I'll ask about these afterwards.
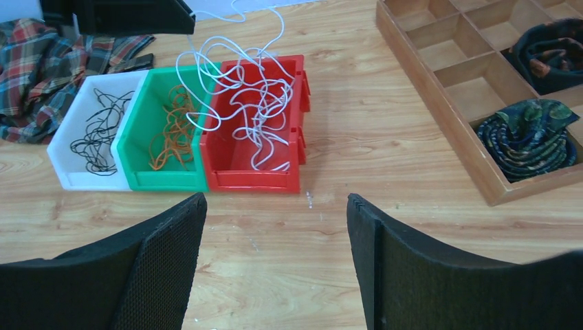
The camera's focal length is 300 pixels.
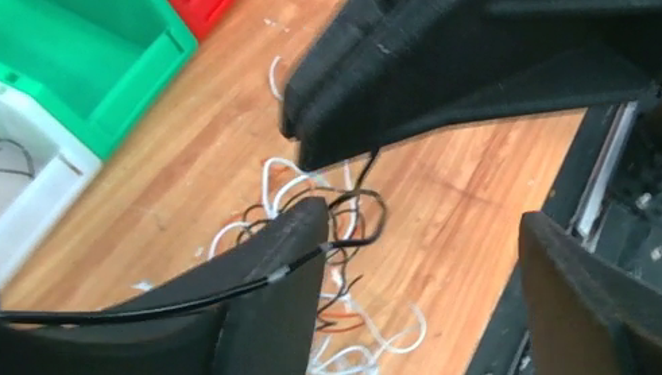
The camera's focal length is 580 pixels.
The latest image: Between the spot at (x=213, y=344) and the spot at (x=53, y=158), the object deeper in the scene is the spot at (x=53, y=158).
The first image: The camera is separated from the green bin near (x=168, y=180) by 393 millimetres.
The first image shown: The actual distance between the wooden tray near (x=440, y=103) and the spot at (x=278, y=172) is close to 220 millimetres.
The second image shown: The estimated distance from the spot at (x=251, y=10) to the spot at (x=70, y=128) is 206 millimetres.
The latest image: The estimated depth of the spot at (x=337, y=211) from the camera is 472 millimetres.
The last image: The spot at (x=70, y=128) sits 405 millimetres from the camera.
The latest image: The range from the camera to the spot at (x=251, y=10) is 540 millimetres.
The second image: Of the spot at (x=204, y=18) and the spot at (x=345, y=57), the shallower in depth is the spot at (x=345, y=57).
